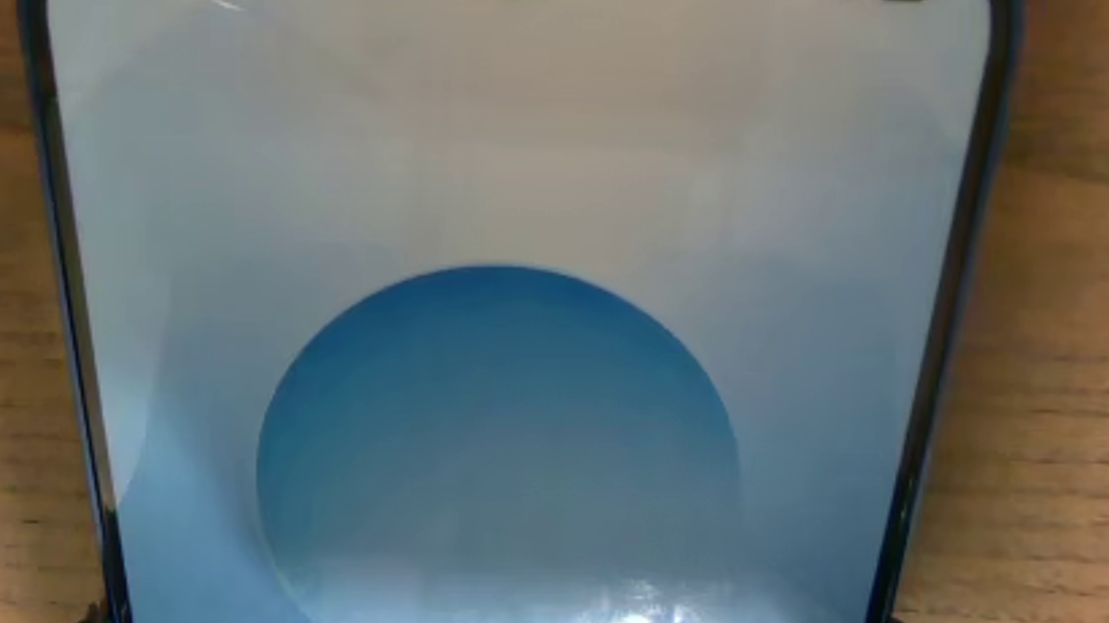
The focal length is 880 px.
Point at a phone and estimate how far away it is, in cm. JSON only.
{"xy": [519, 157], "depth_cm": 6.9}
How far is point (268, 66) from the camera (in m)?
0.067
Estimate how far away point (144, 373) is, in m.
0.076
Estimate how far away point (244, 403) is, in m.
0.077
